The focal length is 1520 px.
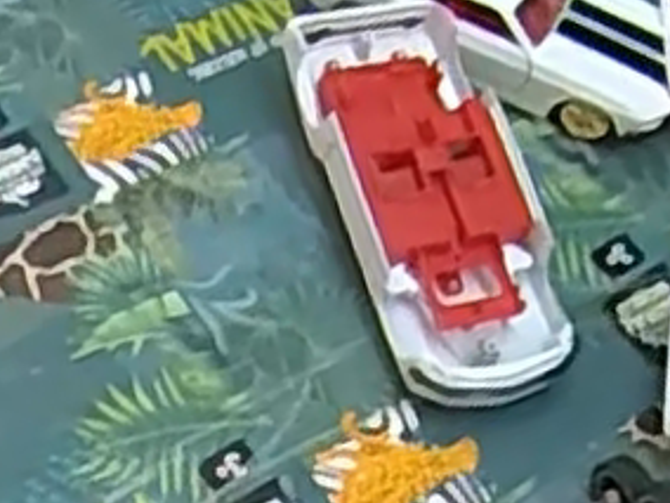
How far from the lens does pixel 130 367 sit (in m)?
0.43

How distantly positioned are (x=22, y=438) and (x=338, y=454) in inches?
3.43

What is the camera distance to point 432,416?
0.44 m

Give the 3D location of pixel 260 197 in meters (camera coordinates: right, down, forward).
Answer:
(-0.023, -0.017, 0.476)

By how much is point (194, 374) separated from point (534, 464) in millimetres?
98

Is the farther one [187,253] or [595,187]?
[595,187]

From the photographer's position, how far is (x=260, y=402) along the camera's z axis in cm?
43.1

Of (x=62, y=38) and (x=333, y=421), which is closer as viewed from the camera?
(x=333, y=421)

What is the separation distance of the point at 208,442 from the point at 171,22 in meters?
0.16

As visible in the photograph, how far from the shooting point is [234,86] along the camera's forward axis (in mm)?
498

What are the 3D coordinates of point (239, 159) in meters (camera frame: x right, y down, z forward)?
(-0.030, -0.029, 0.481)

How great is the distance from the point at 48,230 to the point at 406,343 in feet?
0.37

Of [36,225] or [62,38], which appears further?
[62,38]

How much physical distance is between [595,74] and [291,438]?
16.2cm

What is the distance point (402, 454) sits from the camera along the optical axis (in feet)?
1.41

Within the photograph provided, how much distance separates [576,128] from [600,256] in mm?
47

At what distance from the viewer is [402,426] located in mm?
436

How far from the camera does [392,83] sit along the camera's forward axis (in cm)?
47.7

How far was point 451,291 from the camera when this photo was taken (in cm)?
44.9

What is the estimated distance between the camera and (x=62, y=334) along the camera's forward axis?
17.07 inches

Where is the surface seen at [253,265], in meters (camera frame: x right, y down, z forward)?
(-0.025, 0.004, 0.459)
